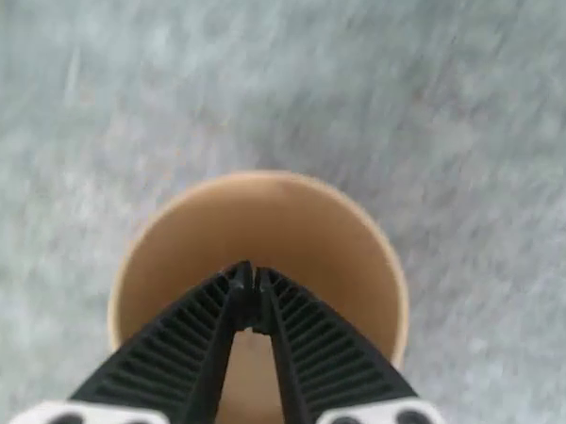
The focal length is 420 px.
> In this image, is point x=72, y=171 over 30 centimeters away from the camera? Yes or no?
no
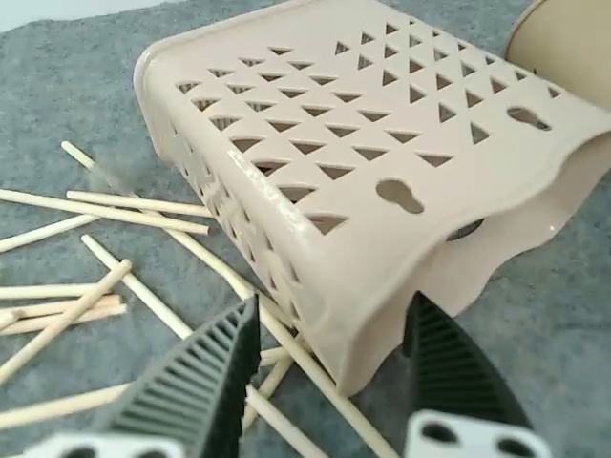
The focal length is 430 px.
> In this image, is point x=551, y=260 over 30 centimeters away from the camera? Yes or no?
no
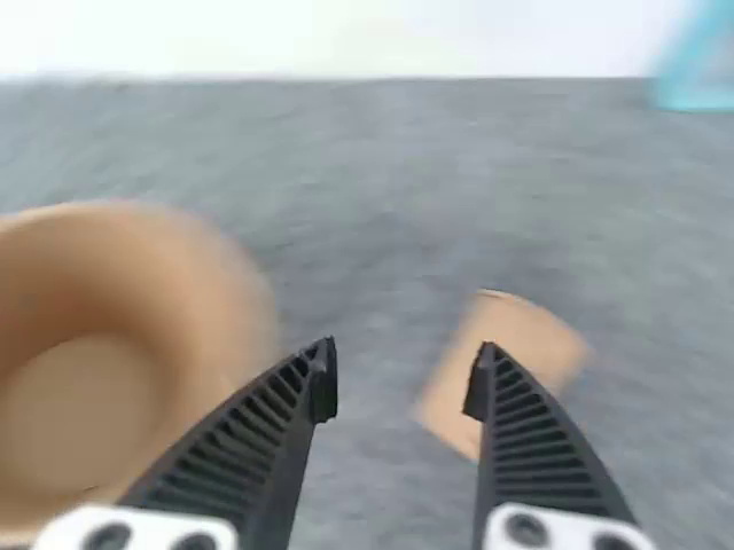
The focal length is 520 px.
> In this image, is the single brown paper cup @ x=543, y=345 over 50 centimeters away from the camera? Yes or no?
no
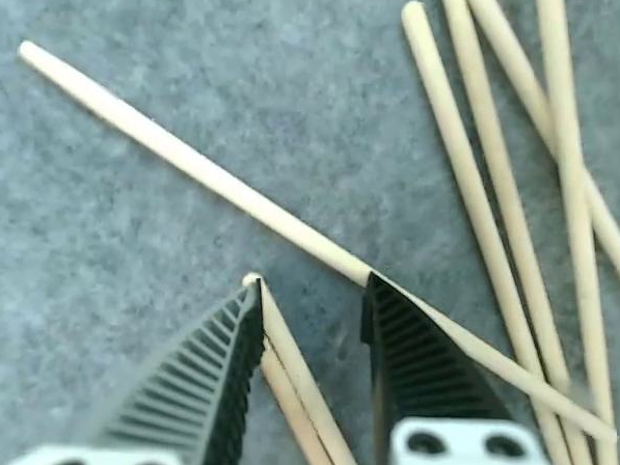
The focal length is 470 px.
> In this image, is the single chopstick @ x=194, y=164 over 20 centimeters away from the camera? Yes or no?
no
